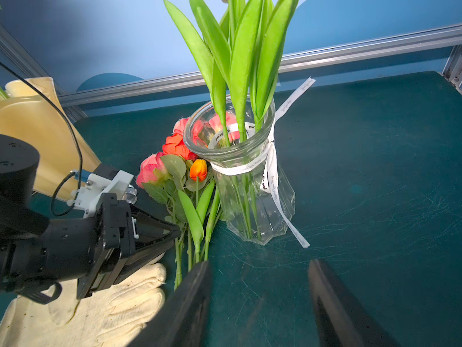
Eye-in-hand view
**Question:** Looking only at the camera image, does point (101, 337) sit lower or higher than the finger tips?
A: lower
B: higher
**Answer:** A

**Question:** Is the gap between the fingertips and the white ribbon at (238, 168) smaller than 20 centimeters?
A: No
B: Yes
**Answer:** B

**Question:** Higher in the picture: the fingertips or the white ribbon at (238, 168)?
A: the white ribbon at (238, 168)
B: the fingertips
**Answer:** A

